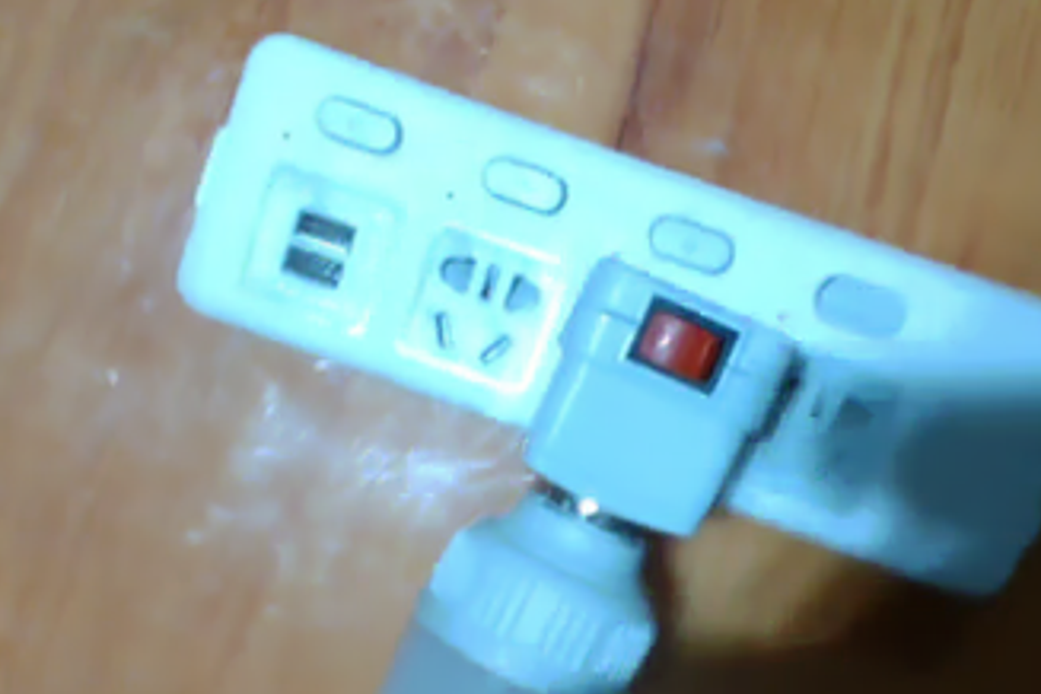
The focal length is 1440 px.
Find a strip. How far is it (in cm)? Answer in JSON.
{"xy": [405, 202], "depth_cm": 34.3}
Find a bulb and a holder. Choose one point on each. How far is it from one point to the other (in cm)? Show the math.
Bulb: at (507, 663), depth ≈ 28.4 cm
Holder: at (651, 405), depth ≈ 27.9 cm
Difference across the image ≈ 5.8 cm
Depth difference = 28.4 - 27.9 = 0.5 cm
Total distance = √(difference across the image² + depth difference²) = √(5.8² + 0.5²) = 5.8 cm
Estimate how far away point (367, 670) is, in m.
0.38
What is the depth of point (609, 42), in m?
0.37
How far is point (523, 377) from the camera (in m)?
0.35
